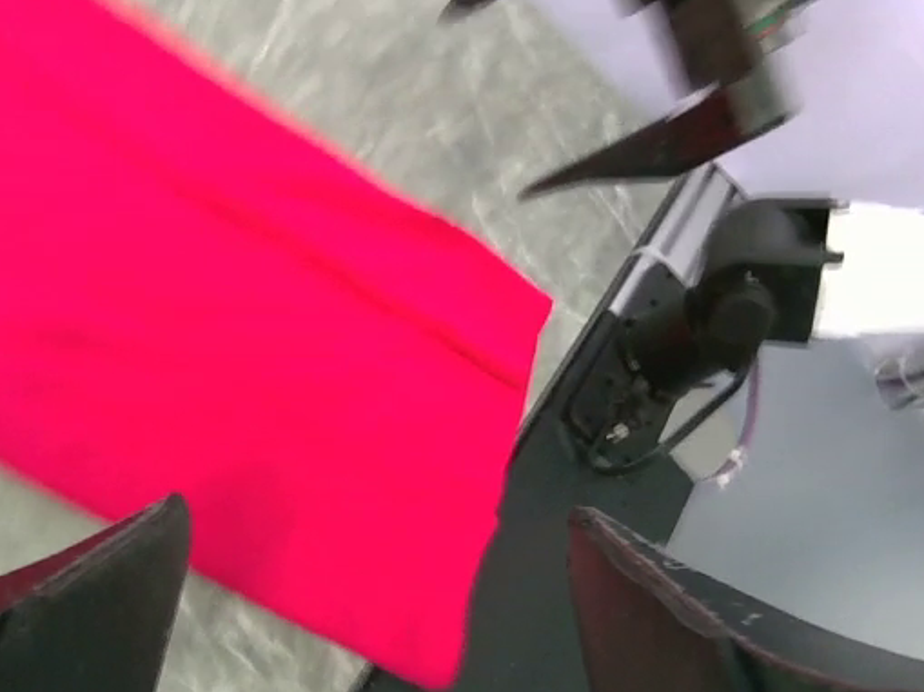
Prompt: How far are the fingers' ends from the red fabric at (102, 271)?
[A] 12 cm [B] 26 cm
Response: [B] 26 cm

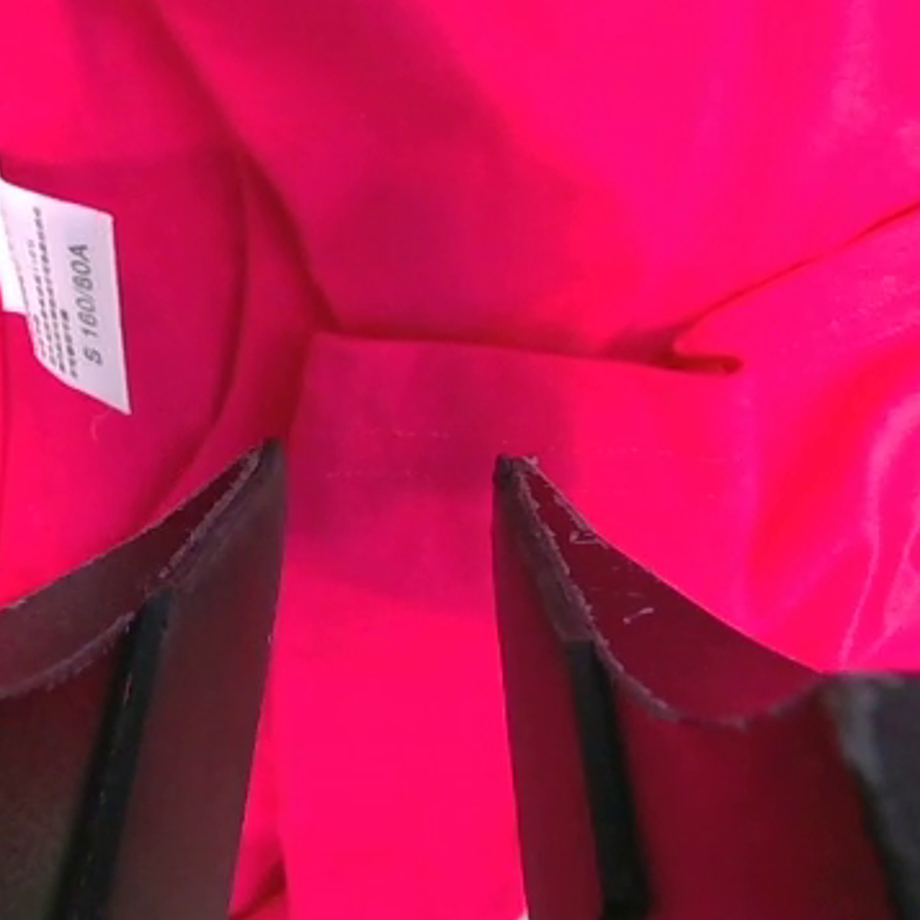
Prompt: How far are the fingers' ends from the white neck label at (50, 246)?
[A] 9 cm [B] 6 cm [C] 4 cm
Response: [B] 6 cm

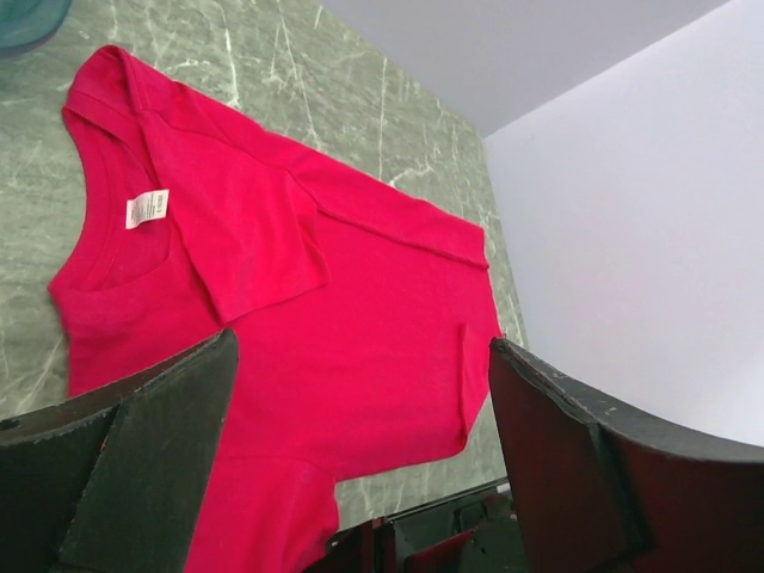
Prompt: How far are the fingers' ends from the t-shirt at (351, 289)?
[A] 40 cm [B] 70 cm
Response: [A] 40 cm

